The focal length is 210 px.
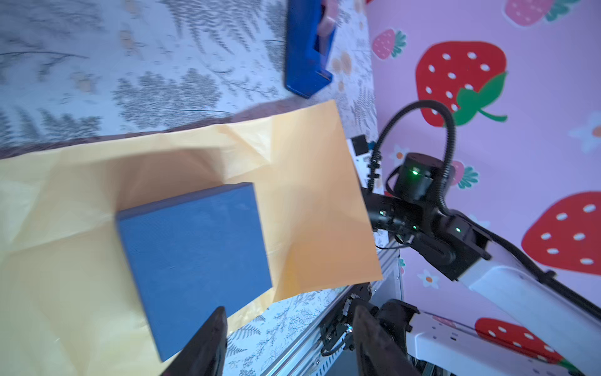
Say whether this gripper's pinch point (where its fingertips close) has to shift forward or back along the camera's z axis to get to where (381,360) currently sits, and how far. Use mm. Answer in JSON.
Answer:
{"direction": "back", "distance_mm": 29}

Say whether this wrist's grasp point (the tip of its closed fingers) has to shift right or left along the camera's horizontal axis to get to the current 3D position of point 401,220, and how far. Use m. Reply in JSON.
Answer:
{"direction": "right", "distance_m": 0.170}

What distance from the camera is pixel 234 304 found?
0.23 metres

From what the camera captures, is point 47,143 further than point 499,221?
No

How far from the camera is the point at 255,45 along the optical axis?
31.8cm

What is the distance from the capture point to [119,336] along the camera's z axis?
0.23 metres

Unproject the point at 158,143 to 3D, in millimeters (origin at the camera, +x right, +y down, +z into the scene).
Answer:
(-154, -56, 241)

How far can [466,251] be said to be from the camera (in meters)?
0.28

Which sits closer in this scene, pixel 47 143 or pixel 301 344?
pixel 47 143

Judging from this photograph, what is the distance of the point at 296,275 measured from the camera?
0.34 meters

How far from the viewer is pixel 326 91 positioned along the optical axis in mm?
435

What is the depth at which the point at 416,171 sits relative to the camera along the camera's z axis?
0.30 metres

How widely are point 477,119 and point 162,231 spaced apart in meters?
0.65

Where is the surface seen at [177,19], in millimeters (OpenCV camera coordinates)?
(-137, -194, 249)

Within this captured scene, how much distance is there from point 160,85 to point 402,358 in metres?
0.30

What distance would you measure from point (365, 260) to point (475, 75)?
0.48 m

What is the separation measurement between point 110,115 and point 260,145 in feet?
0.58

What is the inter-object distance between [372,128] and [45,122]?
1.924 feet

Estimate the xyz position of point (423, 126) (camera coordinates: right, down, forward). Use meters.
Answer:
(0.347, -0.172, 0.559)

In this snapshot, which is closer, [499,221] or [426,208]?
[426,208]

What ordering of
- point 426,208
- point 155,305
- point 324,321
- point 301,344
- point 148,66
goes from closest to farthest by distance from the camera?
point 155,305
point 148,66
point 426,208
point 301,344
point 324,321

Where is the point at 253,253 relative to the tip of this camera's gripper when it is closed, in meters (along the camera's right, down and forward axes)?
(-0.047, 0.013, 0.151)

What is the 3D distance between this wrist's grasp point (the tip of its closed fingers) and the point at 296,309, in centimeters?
34.4

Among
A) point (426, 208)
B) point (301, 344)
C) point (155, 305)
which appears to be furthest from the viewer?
point (301, 344)

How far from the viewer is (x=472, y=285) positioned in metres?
0.28

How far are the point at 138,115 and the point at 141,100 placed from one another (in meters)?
0.02

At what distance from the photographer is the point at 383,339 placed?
2.85 inches
